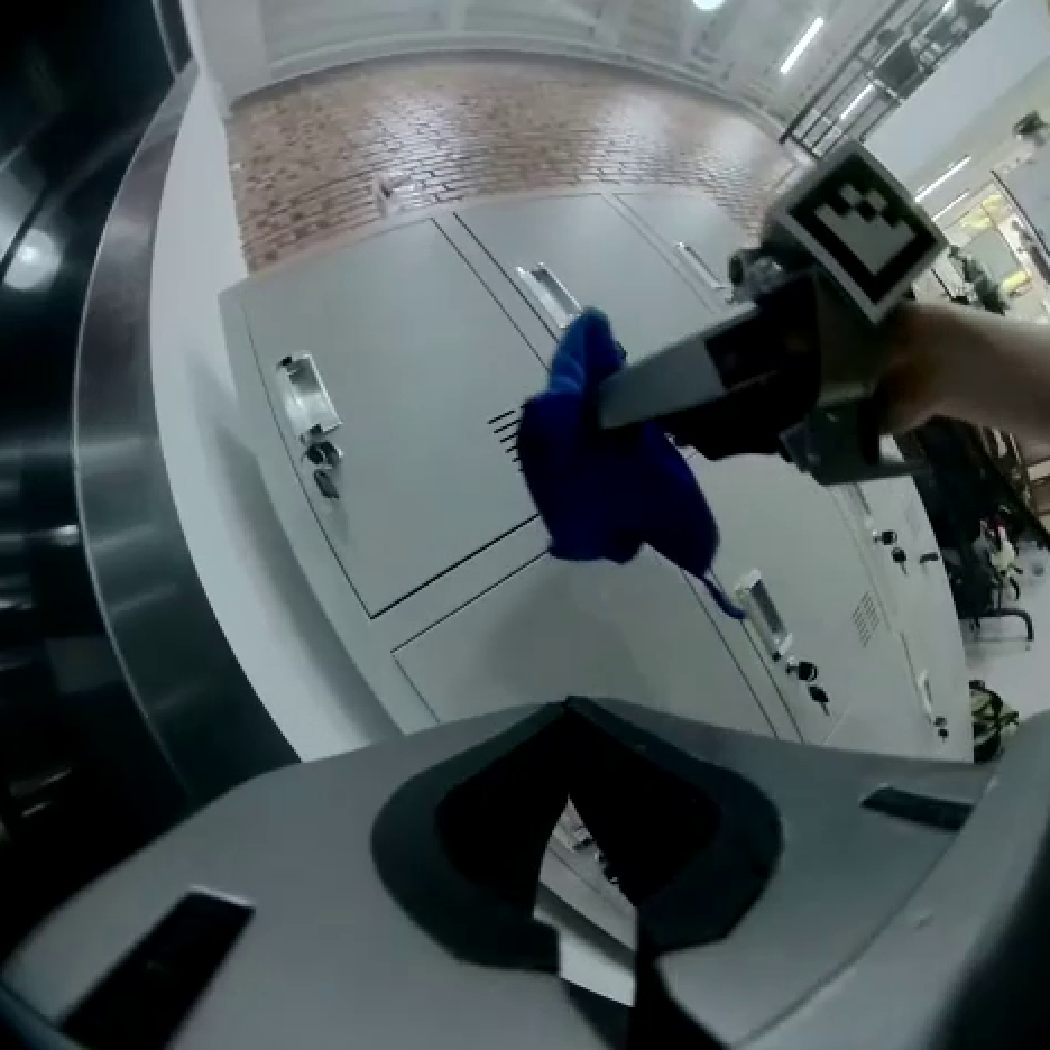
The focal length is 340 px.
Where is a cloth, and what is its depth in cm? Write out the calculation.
Location: (611, 492)
Endpoints: (549, 525), (681, 455)
Size in the image = sqrt((681 - 549)**2 + (525 - 455)**2) = 149 px
Physical size ~ 8.7 cm
Distance from the camera = focal length * physical size / size in the image = 340 * 8.7 / 149 = 19.9 cm
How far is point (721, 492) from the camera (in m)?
0.360
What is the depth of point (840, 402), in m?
0.123
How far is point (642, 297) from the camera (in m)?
0.392
